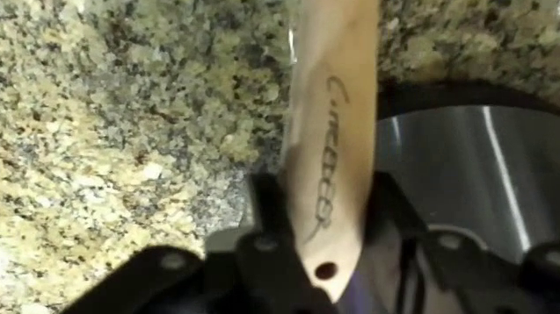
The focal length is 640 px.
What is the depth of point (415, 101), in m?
0.355
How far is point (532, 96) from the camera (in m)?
0.369
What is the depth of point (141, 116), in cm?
41.3
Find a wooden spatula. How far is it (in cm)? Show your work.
Location: (328, 145)
Edge pixels: (295, 66), (376, 71)
Size in the image = sqrt((376 - 295)^2 + (71 - 66)^2) = 81 px
True size: about 2.0 cm
Distance = focal length * true size / size in the image = 640 * 2.0 / 81 = 15.8 cm
